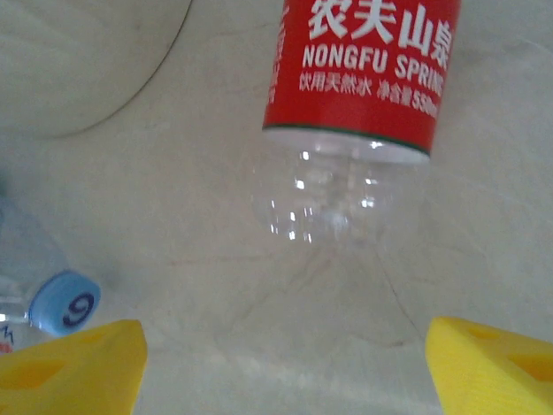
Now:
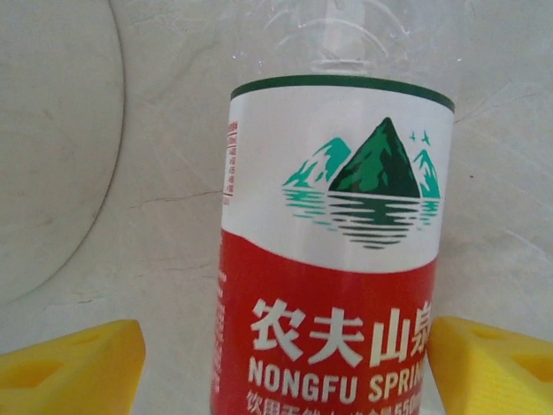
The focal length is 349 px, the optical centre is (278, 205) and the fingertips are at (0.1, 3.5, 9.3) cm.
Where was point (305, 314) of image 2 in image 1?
out of view
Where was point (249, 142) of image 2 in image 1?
out of view
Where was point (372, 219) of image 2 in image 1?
out of view
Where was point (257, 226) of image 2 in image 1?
out of view
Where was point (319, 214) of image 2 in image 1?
out of view
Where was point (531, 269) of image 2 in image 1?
[543, 72]
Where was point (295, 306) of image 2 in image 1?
out of view
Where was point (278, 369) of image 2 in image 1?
[326, 47]
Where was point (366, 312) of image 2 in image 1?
[399, 0]
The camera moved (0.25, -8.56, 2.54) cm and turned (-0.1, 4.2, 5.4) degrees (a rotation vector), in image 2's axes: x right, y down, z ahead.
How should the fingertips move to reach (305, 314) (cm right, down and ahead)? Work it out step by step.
Same point in image 1: out of view, so can't triangulate
Depth ≈ 7.7 cm
Right of the camera = (x - centre x) · depth / focal length = (305 - 278) · 7.7 / 349 = 0.6 cm
Down from the camera = (y - centre y) · depth / focal length = (314 - 205) · 7.7 / 349 = 2.4 cm
From the fingertips = (right, down, depth) - fingertips = (0.6, 2.4, 7.7) - (0.1, 3.5, 9.3) = (0.5, -1.1, -1.6) cm
Is that point where the fingertips would close? maybe
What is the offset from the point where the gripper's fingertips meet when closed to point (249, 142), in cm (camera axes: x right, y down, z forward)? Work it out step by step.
Same point in image 1: out of view, so can't triangulate
Depth ≈ 8.4 cm
Right of the camera = (x - centre x) · depth / focal length = (249 - 278) · 8.4 / 349 = -0.7 cm
Down from the camera = (y - centre y) · depth / focal length = (142 - 205) · 8.4 / 349 = -1.5 cm
From the fingertips = (right, down, depth) - fingertips = (-0.7, -1.5, 8.4) - (0.1, 3.5, 9.3) = (-0.8, -5.0, -0.9) cm
Is that point where the fingertips would close? no
